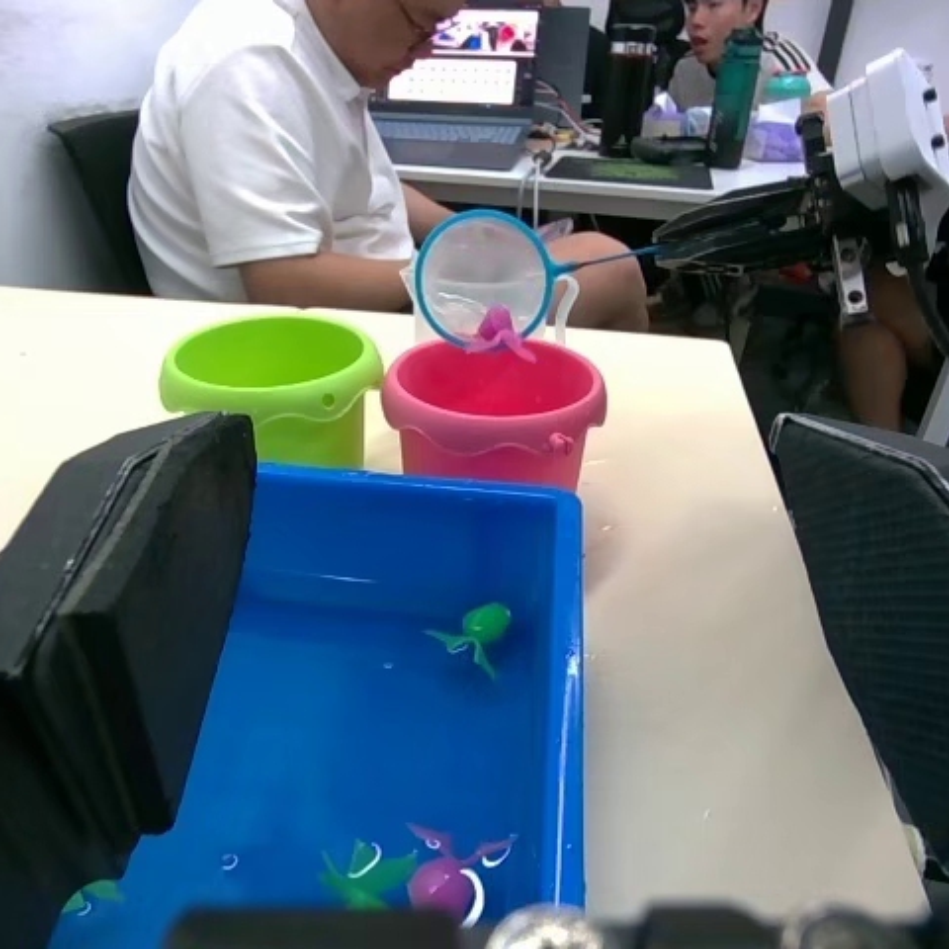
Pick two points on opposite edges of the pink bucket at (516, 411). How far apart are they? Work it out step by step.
True span ≈ 10.9 cm
Endpoints: (381, 398), (604, 420)
Span in the image = √((604 - 381)² + (420 - 398)²) = 224 px
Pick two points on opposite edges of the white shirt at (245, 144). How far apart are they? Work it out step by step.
True span ≈ 29.4 cm
Endpoints: (134, 174), (367, 113)
Span in the image = √((367 - 134)² + (174 - 113)²) = 241 px
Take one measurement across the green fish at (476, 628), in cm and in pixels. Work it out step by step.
True span ≈ 2.5 cm
Endpoints: (463, 651), (492, 604)
Span in the image = √((492 - 463)² + (651 - 604)²) = 55 px
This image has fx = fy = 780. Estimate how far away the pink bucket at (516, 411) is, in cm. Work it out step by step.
Depth = focal length × true span / span in the image = 780 × 10.9 / 224 = 38.0 cm
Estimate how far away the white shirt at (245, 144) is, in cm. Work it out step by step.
Depth = focal length × true span / span in the image = 780 × 29.4 / 241 = 95.2 cm
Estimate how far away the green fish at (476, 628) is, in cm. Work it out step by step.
Depth = focal length × true span / span in the image = 780 × 2.5 / 55 = 35.5 cm
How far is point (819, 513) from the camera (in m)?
0.089
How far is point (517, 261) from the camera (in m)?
0.422
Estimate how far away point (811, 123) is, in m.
0.347
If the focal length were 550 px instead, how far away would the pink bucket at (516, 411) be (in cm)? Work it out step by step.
Depth = focal length × true span / span in the image = 550 × 10.9 / 224 = 26.8 cm
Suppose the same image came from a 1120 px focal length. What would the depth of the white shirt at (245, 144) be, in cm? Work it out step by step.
Depth = focal length × true span / span in the image = 1120 × 29.4 / 241 = 136.6 cm
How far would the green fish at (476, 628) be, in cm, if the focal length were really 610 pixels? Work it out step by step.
Depth = focal length × true span / span in the image = 610 × 2.5 / 55 = 27.7 cm
